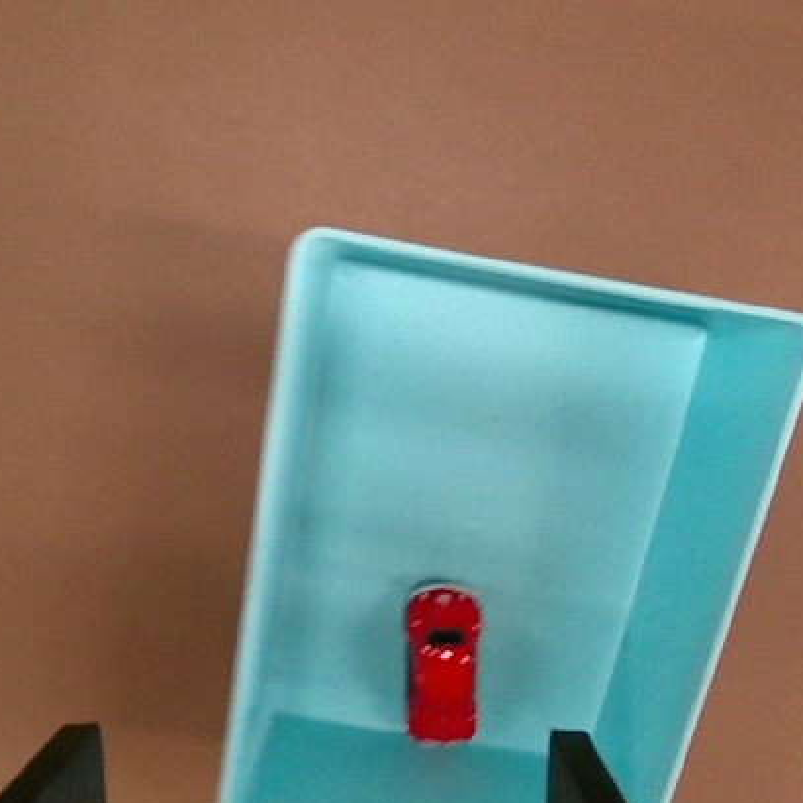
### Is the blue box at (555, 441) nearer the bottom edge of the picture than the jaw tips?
no

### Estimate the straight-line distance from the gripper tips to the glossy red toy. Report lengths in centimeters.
29.9 centimeters

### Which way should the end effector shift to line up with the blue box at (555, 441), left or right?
right

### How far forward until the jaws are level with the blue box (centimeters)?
29.1 centimeters

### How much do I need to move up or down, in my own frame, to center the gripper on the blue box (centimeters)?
4.5 centimeters up

